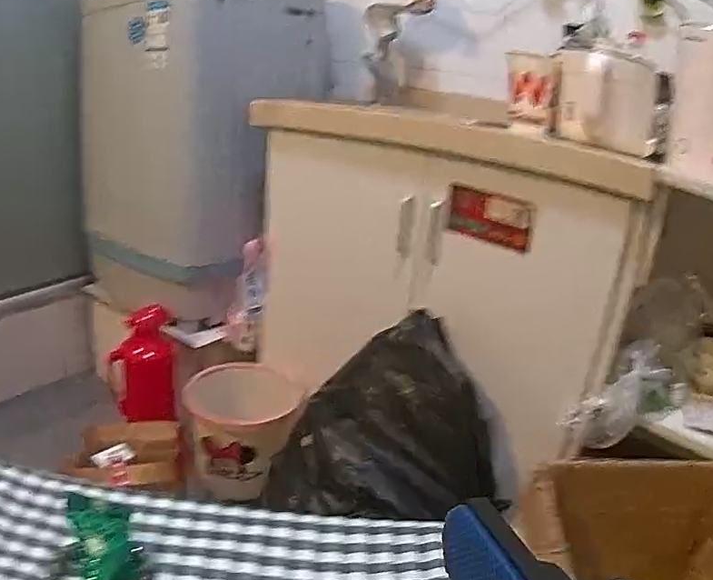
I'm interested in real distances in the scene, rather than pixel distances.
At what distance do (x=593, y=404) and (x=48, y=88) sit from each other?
1359mm

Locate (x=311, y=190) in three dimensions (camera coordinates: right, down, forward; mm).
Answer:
(-80, -185, 1037)

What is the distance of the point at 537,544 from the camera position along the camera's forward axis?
1.060 ft

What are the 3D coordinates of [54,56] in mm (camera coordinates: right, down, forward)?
(-716, -609, 1178)

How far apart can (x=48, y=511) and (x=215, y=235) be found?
832 millimetres

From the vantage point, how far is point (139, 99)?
108.6 cm

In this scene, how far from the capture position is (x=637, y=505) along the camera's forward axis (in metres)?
0.387

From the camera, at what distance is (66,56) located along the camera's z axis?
1.205 m

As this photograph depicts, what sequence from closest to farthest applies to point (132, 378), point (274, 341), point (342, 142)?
point (342, 142) < point (132, 378) < point (274, 341)

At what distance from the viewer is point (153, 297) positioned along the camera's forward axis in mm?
1232

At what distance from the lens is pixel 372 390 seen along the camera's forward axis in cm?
90.6

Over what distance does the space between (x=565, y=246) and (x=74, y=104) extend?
119.4 centimetres

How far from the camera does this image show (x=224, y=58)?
1.044m

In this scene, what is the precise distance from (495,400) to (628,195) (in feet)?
1.309

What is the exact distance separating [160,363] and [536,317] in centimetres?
73.8

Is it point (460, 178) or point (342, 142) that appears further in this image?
point (342, 142)

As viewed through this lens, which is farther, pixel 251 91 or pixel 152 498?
pixel 251 91

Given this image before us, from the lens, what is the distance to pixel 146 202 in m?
1.157

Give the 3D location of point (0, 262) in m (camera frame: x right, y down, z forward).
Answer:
(-0.886, -0.085, 1.213)

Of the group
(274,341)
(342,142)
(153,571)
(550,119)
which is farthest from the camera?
(274,341)

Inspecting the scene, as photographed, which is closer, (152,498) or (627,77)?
(152,498)

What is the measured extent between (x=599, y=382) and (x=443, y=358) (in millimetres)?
256

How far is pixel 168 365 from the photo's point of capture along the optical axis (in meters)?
1.121
